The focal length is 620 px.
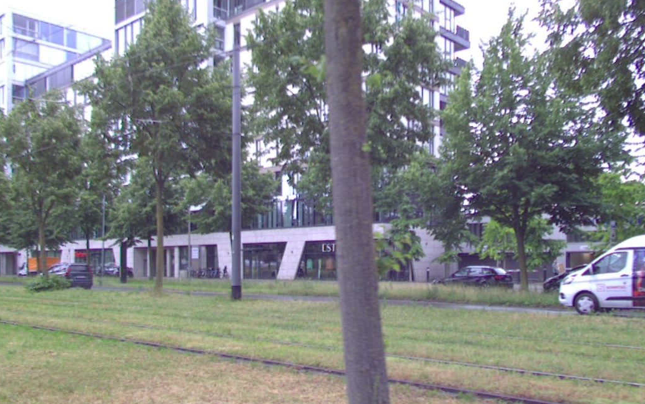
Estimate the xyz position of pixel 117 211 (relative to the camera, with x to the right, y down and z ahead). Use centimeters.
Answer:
(-1593, 72, 4932)

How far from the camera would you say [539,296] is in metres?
22.9

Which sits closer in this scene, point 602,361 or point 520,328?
point 602,361

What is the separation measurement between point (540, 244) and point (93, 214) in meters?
35.1

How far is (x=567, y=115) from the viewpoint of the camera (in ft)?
86.1

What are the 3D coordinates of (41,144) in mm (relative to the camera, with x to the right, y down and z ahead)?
(-13242, -2568, 30167)

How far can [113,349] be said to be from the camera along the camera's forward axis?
9.57 m

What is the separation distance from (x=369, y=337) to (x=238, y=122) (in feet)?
42.2

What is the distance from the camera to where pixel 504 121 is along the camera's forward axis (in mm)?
23748

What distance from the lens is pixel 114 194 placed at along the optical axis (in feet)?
174

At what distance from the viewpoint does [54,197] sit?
30.2 m

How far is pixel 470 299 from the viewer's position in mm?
24037

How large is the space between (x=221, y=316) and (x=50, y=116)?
71.8 ft

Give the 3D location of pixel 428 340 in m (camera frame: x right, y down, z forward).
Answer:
(1.83, 2.33, 10.59)

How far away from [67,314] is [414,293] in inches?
549

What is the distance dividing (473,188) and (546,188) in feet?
10.6

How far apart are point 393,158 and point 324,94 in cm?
1421

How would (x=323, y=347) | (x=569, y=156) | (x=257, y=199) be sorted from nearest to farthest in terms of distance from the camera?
(x=323, y=347), (x=569, y=156), (x=257, y=199)

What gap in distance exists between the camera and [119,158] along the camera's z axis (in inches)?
1053

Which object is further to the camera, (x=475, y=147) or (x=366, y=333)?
(x=475, y=147)

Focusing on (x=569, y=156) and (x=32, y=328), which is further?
(x=569, y=156)

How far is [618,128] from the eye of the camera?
45.3 feet

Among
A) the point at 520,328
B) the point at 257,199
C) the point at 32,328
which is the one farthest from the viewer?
the point at 257,199
